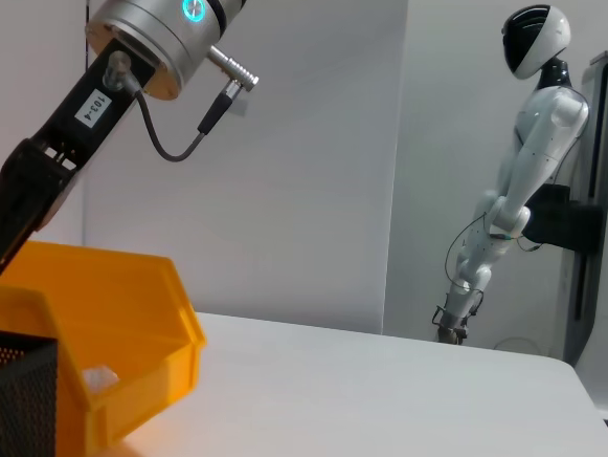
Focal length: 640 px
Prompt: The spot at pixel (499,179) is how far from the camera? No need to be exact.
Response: Maybe 202 cm.

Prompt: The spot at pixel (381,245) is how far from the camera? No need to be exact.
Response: Maybe 80 cm.

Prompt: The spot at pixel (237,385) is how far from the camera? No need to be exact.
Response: Maybe 57 cm.

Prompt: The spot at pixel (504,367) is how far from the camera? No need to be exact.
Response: Maybe 67 cm.

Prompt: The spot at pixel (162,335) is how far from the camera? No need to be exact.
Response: Maybe 49 cm.

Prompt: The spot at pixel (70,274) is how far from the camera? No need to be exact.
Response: Maybe 51 cm.

